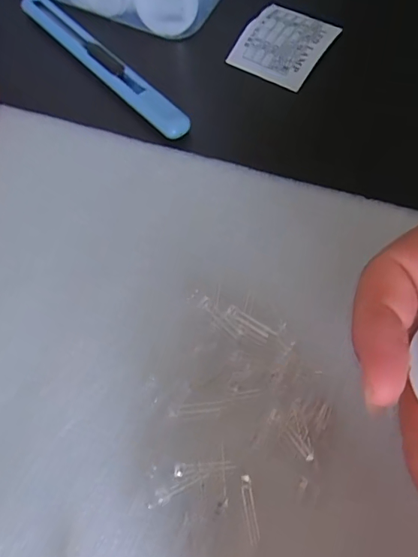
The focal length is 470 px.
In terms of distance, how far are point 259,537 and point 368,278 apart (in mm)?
88

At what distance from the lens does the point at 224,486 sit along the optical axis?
152 millimetres

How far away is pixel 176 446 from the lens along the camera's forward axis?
0.520ft

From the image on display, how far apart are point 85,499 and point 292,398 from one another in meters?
0.078

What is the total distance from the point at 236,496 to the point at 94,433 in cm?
5.4

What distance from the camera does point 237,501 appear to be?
0.150 meters

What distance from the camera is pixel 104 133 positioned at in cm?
22.2

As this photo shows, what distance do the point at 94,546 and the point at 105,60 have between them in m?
0.221

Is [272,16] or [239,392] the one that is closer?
[239,392]

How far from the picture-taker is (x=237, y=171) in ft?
0.690

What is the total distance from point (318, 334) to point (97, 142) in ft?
0.437

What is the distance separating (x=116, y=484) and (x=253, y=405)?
0.053 metres

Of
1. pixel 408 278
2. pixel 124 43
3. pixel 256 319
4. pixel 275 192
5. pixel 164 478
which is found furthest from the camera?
pixel 124 43

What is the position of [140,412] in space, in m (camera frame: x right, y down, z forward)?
(-0.024, 0.048, 0.164)

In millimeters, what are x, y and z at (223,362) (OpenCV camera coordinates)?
(5, 31, 169)

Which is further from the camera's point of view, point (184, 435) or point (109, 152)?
point (109, 152)

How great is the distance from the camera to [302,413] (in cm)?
15.9

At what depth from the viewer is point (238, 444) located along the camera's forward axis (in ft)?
0.514

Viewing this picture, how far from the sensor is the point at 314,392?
16.3 cm

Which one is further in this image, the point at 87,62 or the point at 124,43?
the point at 124,43

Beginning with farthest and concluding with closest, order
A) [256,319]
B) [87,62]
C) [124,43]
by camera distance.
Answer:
[124,43], [87,62], [256,319]

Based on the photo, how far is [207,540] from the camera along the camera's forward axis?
146mm

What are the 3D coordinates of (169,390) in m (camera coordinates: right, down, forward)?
(-0.014, 0.040, 0.166)
